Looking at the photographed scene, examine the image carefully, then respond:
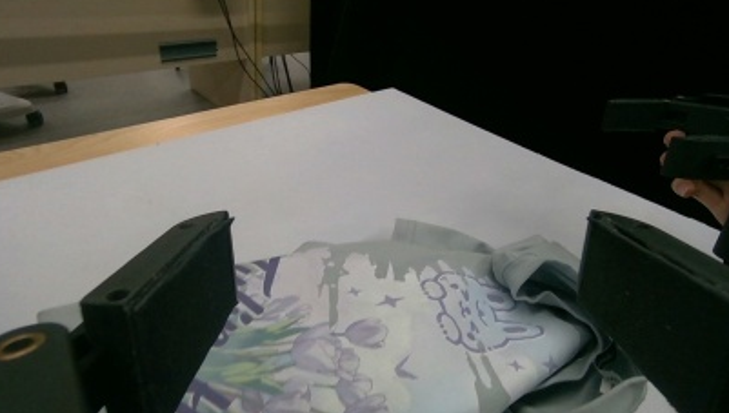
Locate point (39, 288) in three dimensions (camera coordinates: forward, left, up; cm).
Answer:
(26.0, 21.6, -5.4)

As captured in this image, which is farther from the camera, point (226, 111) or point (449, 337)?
point (226, 111)

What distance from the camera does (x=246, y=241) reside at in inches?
12.77

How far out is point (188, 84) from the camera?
2.018 m

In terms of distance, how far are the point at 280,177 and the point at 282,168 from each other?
0.063 feet

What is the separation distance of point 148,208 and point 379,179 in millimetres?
225

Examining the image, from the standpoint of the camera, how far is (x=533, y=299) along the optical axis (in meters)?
0.249

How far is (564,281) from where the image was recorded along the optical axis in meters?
0.243

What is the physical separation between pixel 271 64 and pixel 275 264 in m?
1.709

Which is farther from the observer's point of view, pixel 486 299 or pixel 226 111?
pixel 226 111

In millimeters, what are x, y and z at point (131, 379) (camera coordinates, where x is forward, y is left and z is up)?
(60, 36, -27)

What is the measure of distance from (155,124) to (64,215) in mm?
218

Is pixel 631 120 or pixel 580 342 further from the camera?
pixel 631 120

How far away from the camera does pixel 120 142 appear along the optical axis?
1.478 feet

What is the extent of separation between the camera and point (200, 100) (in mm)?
1882

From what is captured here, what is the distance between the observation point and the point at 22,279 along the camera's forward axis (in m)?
0.265

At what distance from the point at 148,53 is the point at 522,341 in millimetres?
1506

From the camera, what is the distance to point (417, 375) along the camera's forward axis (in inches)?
7.57

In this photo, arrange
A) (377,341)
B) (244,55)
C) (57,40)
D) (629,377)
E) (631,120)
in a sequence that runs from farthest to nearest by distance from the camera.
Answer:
(244,55) → (57,40) → (631,120) → (629,377) → (377,341)

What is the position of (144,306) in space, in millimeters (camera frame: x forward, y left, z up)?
(61, 34, -16)

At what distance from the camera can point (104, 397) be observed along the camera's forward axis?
61 millimetres

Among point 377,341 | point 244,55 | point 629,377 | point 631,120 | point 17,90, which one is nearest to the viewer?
point 377,341

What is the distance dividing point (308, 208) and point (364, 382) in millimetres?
210
